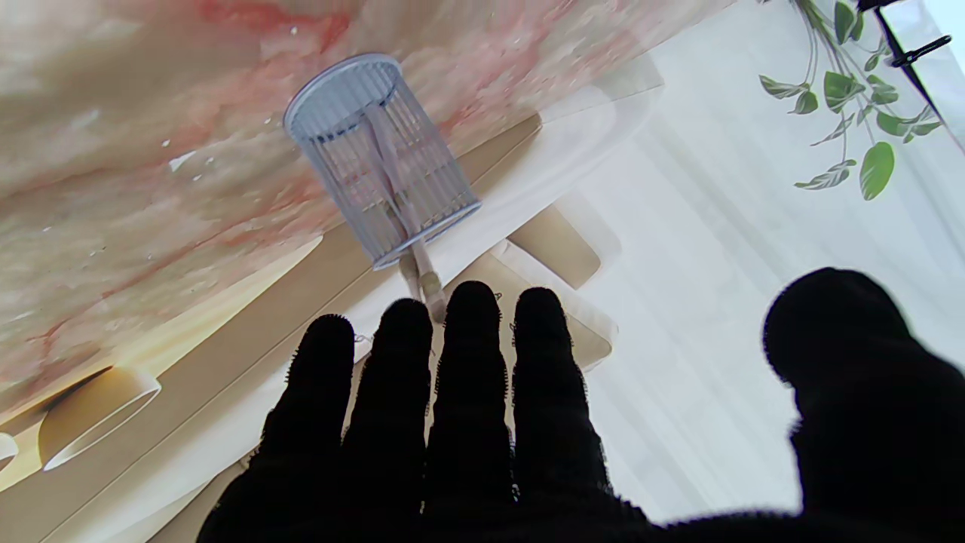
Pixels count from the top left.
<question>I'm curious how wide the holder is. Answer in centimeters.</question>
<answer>About 10.7 centimetres.</answer>
